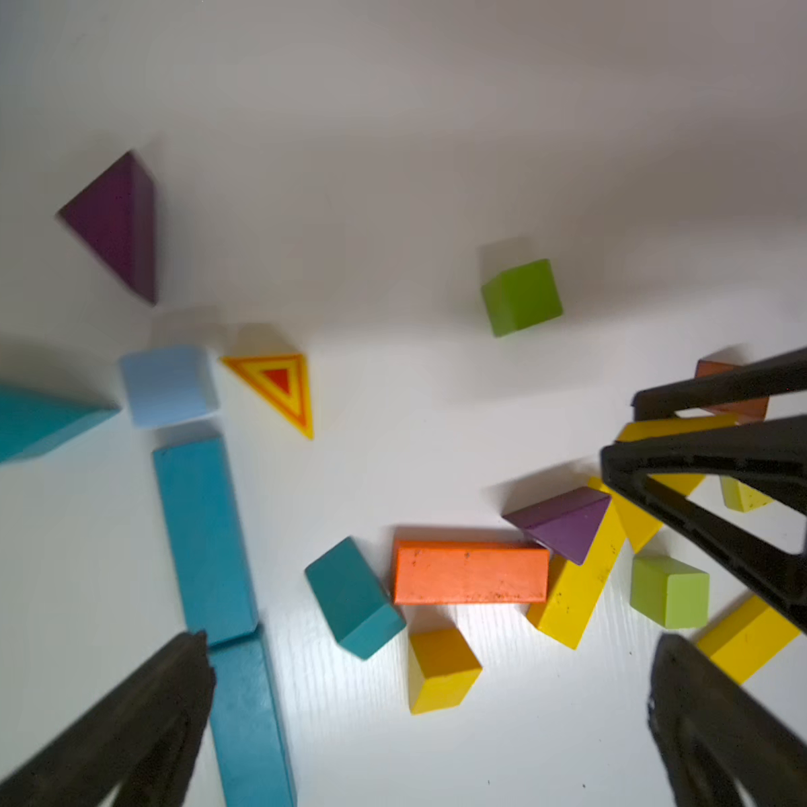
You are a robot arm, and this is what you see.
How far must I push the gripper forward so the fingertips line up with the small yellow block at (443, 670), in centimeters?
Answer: 7.8 cm.
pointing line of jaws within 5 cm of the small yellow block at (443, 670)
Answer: Nope.
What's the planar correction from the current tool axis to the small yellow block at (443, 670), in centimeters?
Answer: 0.6 cm right / 11.9 cm down.
